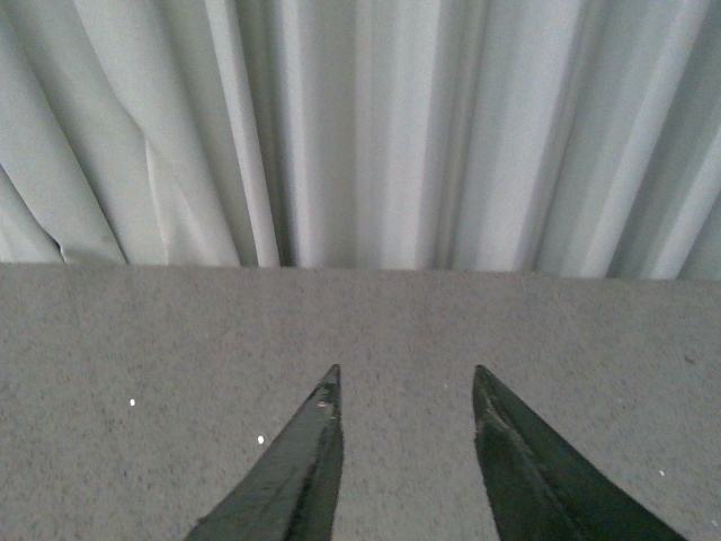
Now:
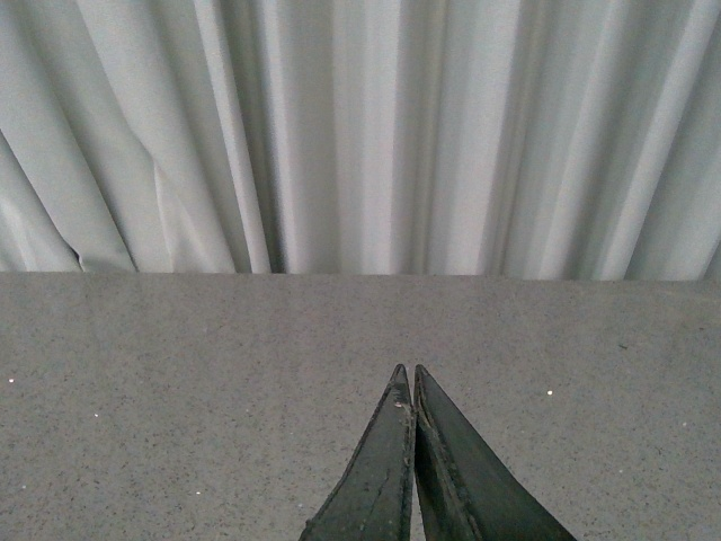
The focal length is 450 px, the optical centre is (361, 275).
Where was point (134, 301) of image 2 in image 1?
[125, 299]
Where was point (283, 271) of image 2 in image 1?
[293, 264]
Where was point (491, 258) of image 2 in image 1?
[527, 253]
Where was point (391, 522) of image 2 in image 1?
on the gripper
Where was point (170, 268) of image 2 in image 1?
[165, 260]
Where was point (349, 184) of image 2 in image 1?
[371, 167]
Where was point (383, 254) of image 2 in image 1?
[407, 248]
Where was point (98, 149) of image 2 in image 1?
[80, 122]
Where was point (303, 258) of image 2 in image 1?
[316, 251]
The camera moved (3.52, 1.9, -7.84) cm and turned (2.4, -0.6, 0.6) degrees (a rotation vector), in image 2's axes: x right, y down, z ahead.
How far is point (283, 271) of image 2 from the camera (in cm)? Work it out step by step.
Same point in image 1: (293, 264)
Lens distortion: small
Without the rotation = (293, 264) rotated by (-2.4, 0.6, -0.6) degrees = (298, 284)
Shift in x = 298 - 283 = 15 px
Pixels from centre = 298 - 361 = -63 px
Depth = (focal length × move right - pixels from centre × move ahead) / shift = (450 × 3.52 - (-63) × (-7.84)) / 15 = (1584 - 493.92) / 15 = 1090.08 / 15 = 72.7 cm
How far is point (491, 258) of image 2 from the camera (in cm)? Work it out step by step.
Same point in image 1: (527, 253)
Lens distortion: small
Without the rotation = (527, 253) rotated by (-2.4, 0.6, -0.6) degrees = (532, 270)
Shift in x = 532 - 491 = 41 px
Pixels from centre = 532 - 361 = 171 px
Depth = (focal length × move right - pixels from centre × move ahead) / shift = (450 × 3.52 - 171 × (-7.84)) / 41 = (1584 - (-1340.64)) / 41 = 2924.64 / 41 = 71.3 cm
